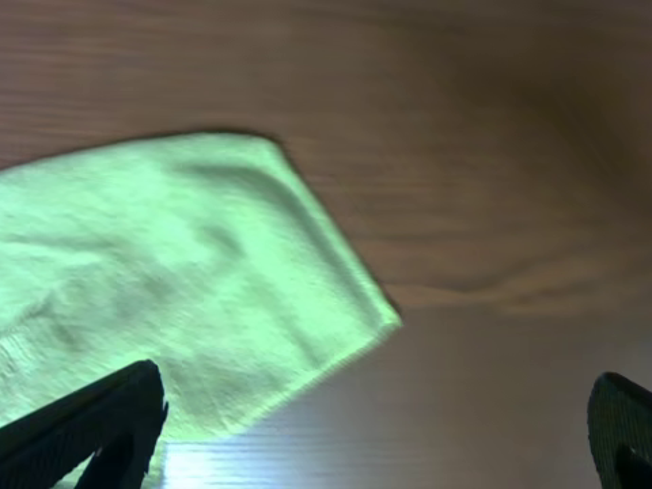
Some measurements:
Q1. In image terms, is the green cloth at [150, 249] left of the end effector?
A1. yes

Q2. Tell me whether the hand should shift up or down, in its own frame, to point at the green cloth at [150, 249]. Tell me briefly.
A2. Go down.

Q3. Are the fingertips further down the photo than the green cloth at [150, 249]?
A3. Yes.

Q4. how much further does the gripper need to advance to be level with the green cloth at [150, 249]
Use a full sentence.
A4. Ignoring sideways offset, the green cloth at [150, 249] is ahead of the fingertips along the gripper's axis by 0.178 m.

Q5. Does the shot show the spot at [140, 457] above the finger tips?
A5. No.

